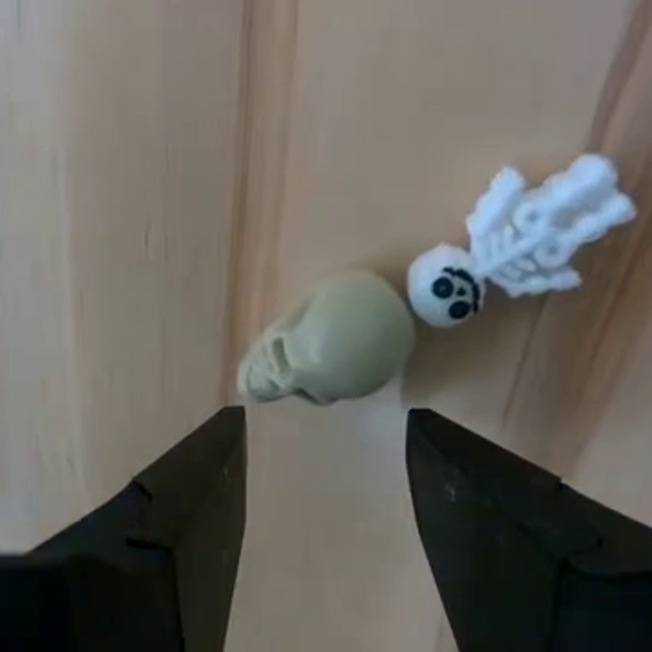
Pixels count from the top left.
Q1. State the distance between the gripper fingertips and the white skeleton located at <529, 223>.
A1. Approx. 0.050m.

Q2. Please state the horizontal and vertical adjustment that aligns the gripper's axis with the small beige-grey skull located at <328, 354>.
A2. Left by 0.001m; up by 0.019m.

